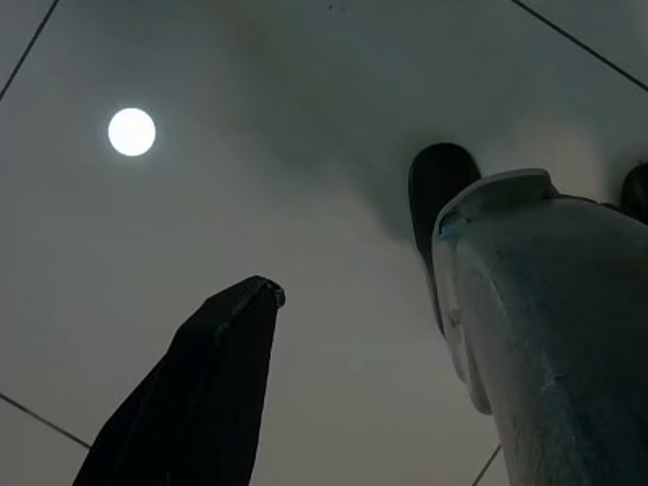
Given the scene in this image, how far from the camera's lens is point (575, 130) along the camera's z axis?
564 millimetres

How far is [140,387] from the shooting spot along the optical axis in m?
0.089

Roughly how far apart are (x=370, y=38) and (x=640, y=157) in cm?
26.7

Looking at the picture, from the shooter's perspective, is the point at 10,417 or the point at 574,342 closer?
the point at 574,342

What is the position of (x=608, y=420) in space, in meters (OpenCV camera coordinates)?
(0.046, 0.029, 0.103)

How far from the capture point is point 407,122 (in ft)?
1.872

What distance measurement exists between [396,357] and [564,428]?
0.511 metres

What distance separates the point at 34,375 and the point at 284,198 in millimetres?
284

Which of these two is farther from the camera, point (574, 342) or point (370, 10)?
point (370, 10)

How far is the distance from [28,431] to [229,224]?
0.899ft

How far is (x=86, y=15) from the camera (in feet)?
1.869

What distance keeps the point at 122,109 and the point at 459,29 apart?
300mm

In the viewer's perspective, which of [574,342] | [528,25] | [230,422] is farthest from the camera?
[528,25]

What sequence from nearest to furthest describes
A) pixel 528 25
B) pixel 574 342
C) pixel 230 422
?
1. pixel 230 422
2. pixel 574 342
3. pixel 528 25

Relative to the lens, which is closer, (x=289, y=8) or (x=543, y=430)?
(x=543, y=430)

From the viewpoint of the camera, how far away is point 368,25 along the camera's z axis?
1.835ft

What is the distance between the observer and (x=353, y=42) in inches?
22.14

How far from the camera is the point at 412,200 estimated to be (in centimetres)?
54.9

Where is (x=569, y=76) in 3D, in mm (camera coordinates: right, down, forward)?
(219, -148, 556)

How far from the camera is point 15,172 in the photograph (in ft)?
1.986

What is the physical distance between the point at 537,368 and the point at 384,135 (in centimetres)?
46.6

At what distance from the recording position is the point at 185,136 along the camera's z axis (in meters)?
0.586

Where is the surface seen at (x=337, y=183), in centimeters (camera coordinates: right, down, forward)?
(1.4, -5.3, 58.4)
